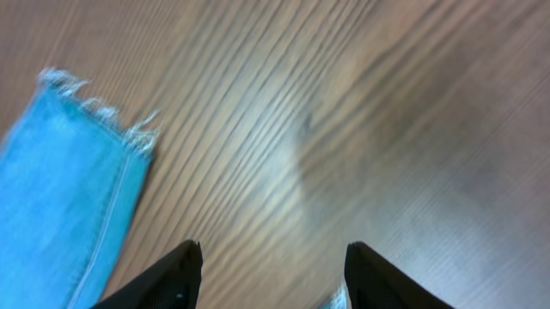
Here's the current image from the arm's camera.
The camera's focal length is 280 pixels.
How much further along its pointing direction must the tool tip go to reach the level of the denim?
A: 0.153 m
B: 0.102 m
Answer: A
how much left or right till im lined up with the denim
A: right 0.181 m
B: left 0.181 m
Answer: B
